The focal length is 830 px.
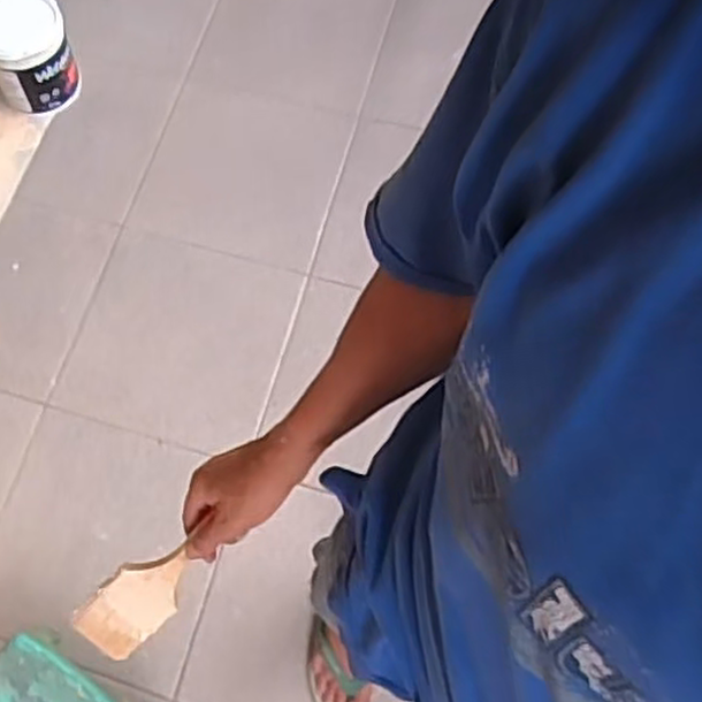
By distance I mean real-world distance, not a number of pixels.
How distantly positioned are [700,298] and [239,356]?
4.455 feet

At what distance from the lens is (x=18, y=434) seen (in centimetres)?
146.5

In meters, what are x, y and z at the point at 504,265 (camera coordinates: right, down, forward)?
(0.047, -0.028, 0.274)

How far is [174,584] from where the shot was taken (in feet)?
2.38

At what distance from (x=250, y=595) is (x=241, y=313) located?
51.5 cm

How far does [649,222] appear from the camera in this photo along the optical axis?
0.737 ft

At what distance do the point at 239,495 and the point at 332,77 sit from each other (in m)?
1.34

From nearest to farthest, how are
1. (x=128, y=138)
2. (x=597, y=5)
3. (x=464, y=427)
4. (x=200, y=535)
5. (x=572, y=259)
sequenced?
1. (x=597, y=5)
2. (x=572, y=259)
3. (x=464, y=427)
4. (x=200, y=535)
5. (x=128, y=138)

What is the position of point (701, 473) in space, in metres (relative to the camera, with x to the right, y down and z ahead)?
(0.087, 0.030, 0.230)

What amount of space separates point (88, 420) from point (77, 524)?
0.20 m

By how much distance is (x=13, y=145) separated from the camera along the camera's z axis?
165.4 cm

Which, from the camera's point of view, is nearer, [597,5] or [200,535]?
[597,5]

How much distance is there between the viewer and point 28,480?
1427 mm

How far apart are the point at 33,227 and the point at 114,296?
239 millimetres

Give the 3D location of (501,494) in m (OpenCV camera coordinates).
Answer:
(0.050, 0.049, 0.304)

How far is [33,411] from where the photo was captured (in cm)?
147.8

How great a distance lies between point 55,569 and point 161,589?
26.64 inches

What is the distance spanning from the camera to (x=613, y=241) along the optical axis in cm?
23.4

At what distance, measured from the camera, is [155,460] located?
1446 mm

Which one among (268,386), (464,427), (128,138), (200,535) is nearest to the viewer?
(464,427)

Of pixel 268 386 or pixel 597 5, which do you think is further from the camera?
pixel 268 386

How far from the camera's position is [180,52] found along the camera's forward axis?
1.81 m

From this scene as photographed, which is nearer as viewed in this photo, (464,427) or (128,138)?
(464,427)
